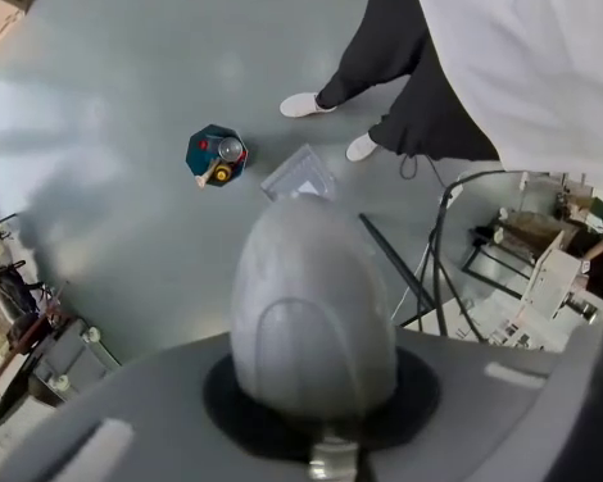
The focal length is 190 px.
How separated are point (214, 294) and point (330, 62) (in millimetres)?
1461

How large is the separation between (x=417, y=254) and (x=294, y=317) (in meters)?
1.591

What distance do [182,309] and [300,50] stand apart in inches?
65.18

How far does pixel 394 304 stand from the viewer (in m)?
1.559

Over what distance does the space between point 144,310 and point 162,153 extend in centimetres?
107.1

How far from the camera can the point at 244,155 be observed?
2.378 ft

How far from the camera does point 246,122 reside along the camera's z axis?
788mm

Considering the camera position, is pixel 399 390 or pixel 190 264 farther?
pixel 190 264

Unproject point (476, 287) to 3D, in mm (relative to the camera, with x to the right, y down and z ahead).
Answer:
(2167, 634, 1899)

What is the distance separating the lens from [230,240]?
1.027 m

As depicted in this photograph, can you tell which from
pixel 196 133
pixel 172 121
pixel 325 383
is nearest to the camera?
pixel 325 383

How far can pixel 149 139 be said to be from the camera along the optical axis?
722 mm

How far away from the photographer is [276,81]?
0.726 m

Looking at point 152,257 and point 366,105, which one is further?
point 152,257

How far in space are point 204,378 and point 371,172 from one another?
3.723ft

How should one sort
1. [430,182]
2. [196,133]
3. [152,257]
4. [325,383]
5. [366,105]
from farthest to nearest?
[430,182] > [152,257] > [366,105] > [196,133] > [325,383]

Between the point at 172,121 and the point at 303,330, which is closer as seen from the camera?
the point at 303,330

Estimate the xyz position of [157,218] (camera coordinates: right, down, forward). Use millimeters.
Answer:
(-767, -106, 895)

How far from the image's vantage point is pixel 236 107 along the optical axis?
2.455ft

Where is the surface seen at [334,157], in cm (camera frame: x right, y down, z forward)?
(16.9, -43.6, 93.9)

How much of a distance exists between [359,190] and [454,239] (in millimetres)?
1139

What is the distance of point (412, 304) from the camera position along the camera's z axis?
163.5 cm

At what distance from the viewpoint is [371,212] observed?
112.4 cm
